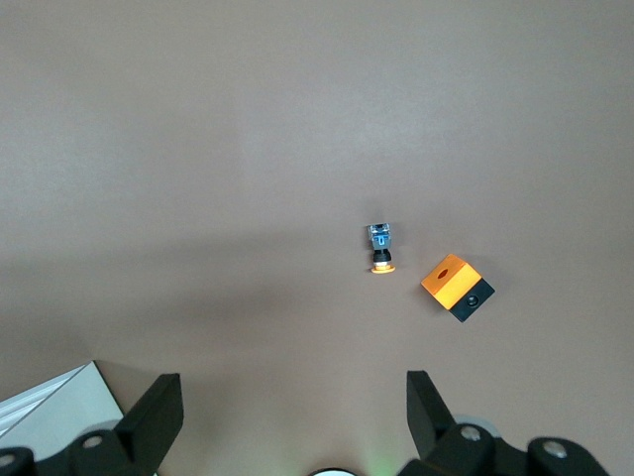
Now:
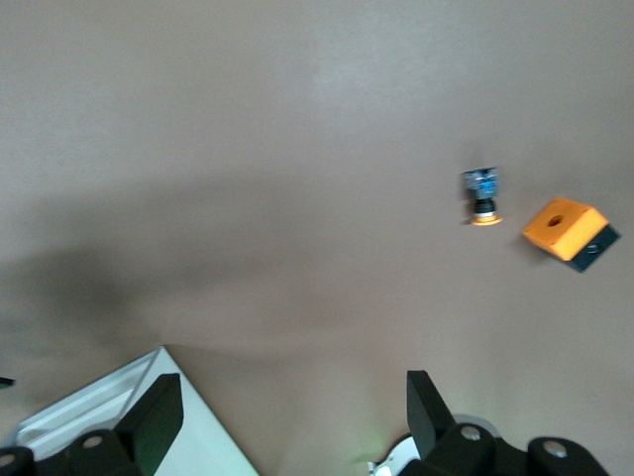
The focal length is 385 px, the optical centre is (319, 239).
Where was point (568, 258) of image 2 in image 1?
[448, 307]
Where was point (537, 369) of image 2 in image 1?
hidden
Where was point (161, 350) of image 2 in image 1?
[89, 365]
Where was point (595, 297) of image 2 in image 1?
[493, 350]
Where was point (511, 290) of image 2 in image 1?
[413, 336]
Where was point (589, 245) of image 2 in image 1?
[468, 297]
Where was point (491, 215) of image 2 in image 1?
[386, 264]
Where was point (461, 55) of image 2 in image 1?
[362, 129]
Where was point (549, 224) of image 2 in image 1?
[438, 276]
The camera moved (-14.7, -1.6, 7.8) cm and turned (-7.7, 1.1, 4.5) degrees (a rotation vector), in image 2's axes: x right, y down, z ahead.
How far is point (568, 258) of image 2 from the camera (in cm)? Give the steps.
Match in image 1: (448, 307)
Lens distortion: small
With the camera's turn undone = (448, 307) rotated by (7.7, -1.1, -4.5) degrees = (441, 245)
Parallax in x = 441 − 568 = -127 px
Pixels from centre = 441 − 319 = 122 px
Depth = (focal length × move right − pixels from centre × move ahead) / parallax = (385 × (-14.7) − 122 × 7.8) / (-127) = (-5659.5 − 951.6) / (-127) = -6611.1 / (-127) = 52.1 cm
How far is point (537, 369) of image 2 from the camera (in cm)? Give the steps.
Match in image 1: hidden, so can't triangulate
Depth ≈ 65.8 cm
